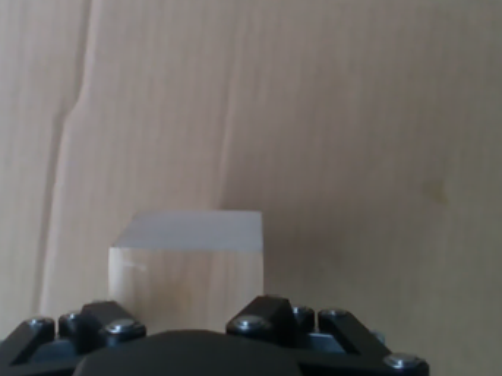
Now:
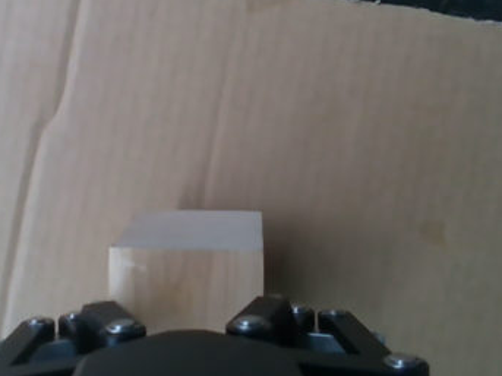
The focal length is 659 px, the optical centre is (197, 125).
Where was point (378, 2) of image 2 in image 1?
out of view
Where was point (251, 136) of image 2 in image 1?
[260, 112]
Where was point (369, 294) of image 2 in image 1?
[378, 251]
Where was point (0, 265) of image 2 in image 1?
[34, 247]
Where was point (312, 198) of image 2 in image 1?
[320, 166]
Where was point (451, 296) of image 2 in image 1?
[453, 247]
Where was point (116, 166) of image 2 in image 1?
[136, 148]
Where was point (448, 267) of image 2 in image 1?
[449, 220]
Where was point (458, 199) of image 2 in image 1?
[455, 158]
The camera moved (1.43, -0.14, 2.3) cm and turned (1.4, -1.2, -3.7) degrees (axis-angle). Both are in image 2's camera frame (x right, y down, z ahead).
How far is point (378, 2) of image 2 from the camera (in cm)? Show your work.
Match in image 1: out of view, so can't triangulate
Estimated depth: about 32.2 cm
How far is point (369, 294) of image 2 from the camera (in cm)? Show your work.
Match in image 1: (378, 251)
Lens distortion: small
Corrected for the turn = (378, 251) rotated by (-1.4, 1.2, 3.7) degrees = (385, 281)
Disparity in x = 385 - 369 = 16 px
Pixels from centre = 385 - 197 = 188 px
Depth = (focal length * move right - pixels from centre * move ahead) / disparity = (659 * 1.43 - 188 * 2.3) / 16 = (942.37 - 432.4) / 16 = 509.97 / 16 = 31.9 cm
